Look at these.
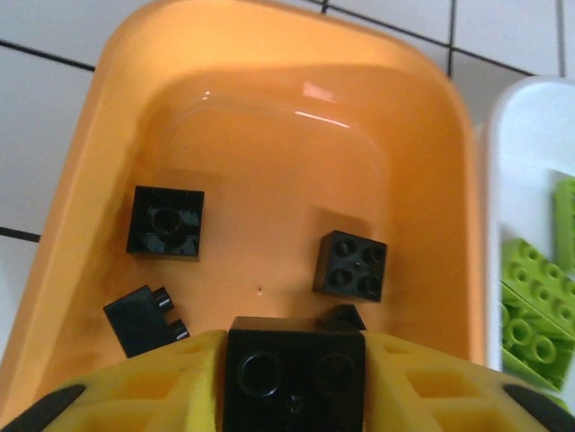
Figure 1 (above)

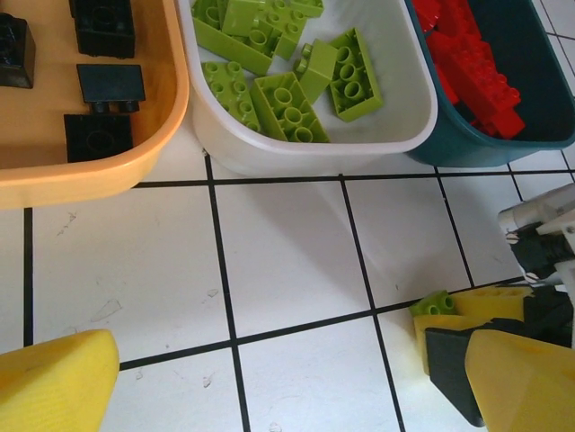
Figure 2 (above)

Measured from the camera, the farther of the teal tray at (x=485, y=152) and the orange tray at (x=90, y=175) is the teal tray.
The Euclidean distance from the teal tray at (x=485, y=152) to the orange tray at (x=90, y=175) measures 263 millimetres.
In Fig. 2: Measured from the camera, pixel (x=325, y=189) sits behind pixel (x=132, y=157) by 112 millimetres.
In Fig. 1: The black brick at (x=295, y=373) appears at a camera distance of 77 millimetres.
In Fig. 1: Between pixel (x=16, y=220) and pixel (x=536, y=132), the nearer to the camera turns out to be pixel (x=16, y=220).
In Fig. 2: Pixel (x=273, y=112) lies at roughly 247 millimetres from the camera.
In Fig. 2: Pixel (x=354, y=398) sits 222 millimetres from the camera.
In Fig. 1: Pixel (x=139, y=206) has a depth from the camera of 163 millimetres.
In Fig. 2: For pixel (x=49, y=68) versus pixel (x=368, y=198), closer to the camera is pixel (x=49, y=68).
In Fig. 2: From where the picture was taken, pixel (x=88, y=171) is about 142 millimetres away.
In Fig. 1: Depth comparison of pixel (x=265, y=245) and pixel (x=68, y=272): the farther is pixel (x=265, y=245).
